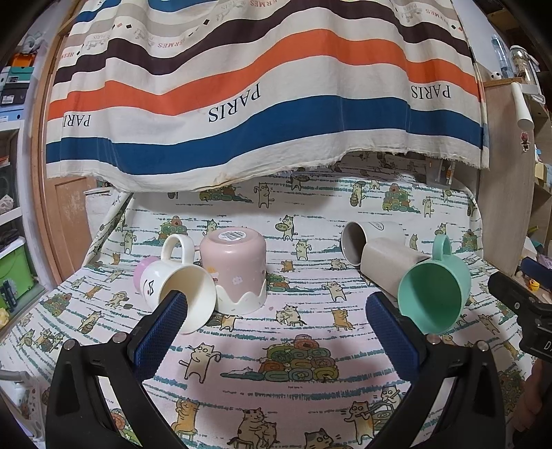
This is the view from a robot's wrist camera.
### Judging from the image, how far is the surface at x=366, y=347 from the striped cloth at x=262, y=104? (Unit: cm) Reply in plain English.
The straight-line distance between the surface at x=366, y=347 and the striped cloth at x=262, y=104 is 36.6 cm.

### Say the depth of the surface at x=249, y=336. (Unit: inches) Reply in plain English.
The surface at x=249, y=336 is at a depth of 8.4 in.

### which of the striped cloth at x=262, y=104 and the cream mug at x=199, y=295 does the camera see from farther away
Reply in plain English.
Of the pair the striped cloth at x=262, y=104 and the cream mug at x=199, y=295, the one farther out is the striped cloth.

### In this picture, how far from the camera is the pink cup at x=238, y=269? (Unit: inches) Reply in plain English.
From where the picture was taken, the pink cup at x=238, y=269 is about 9.0 in away.

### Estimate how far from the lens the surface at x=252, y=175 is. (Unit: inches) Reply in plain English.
In camera coordinates, the surface at x=252, y=175 has a depth of 12.9 in.

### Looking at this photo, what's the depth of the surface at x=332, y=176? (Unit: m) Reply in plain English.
The distance between the lens and the surface at x=332, y=176 is 0.417 m.

